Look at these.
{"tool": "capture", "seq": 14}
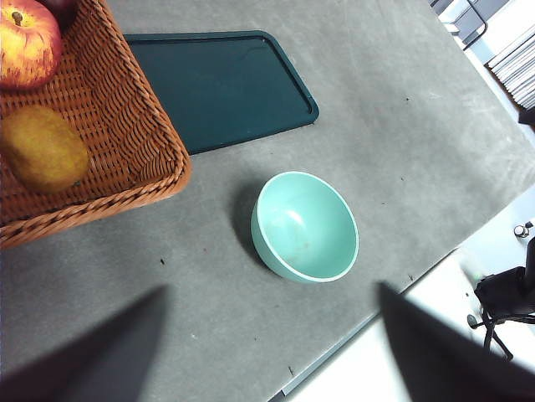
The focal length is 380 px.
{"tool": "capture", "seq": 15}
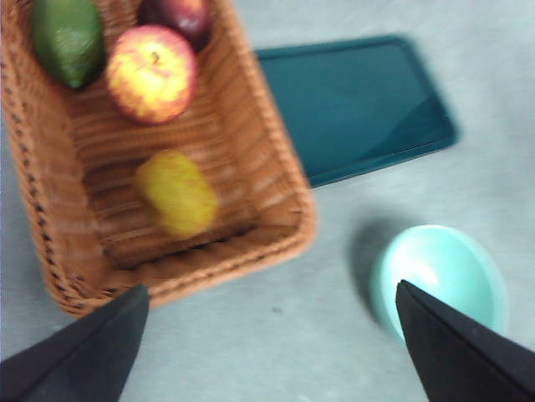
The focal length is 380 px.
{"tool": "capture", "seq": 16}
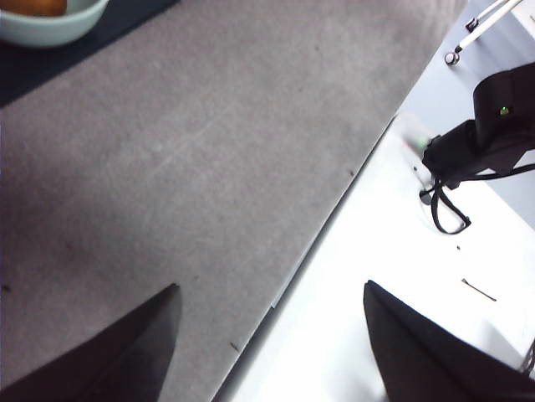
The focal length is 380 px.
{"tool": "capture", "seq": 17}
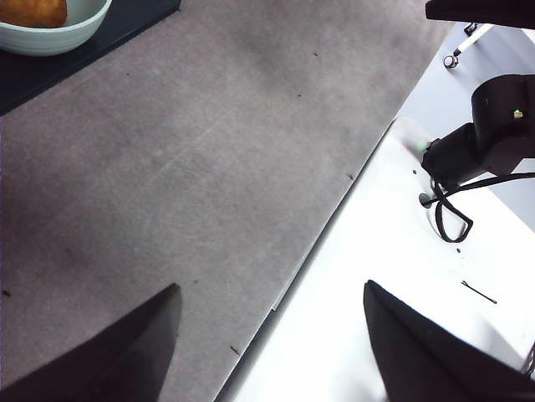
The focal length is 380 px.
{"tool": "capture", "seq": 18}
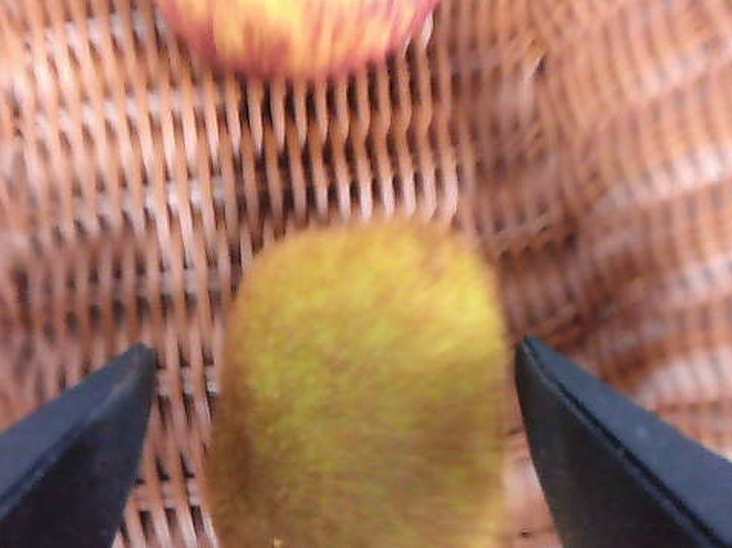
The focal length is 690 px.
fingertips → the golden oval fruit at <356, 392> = 1 centimetre
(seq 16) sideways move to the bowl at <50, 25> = 15 centimetres to the left
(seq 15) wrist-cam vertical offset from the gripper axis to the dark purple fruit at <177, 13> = 11 centimetres up
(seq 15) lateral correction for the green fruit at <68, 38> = 16 centimetres to the left
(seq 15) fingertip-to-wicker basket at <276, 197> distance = 20 centimetres
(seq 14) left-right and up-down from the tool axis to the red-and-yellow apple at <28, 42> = 19 centimetres to the left, 8 centimetres up
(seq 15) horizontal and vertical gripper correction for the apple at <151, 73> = 9 centimetres to the left, 6 centimetres up
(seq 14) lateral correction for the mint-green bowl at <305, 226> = 4 centimetres to the right
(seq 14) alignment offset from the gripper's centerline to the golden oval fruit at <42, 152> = 17 centimetres to the left, 1 centimetre up
